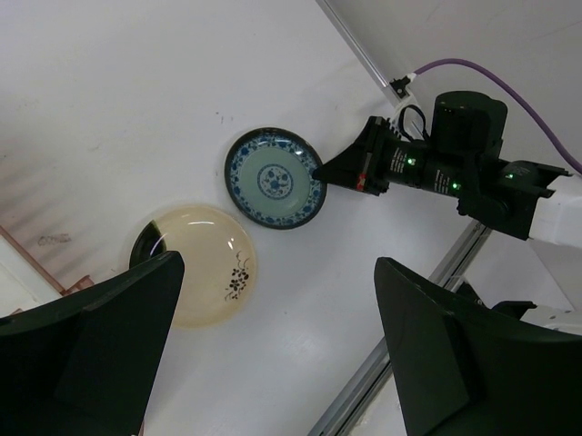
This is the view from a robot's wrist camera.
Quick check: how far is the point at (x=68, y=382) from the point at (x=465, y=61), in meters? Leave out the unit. 0.678
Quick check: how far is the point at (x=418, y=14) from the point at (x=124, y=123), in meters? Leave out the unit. 0.501
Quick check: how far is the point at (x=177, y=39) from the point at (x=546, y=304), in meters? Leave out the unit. 0.811
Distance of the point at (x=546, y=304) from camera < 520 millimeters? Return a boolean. false
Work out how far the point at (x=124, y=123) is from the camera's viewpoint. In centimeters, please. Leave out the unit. 44.7
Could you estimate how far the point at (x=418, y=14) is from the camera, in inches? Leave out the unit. 23.3
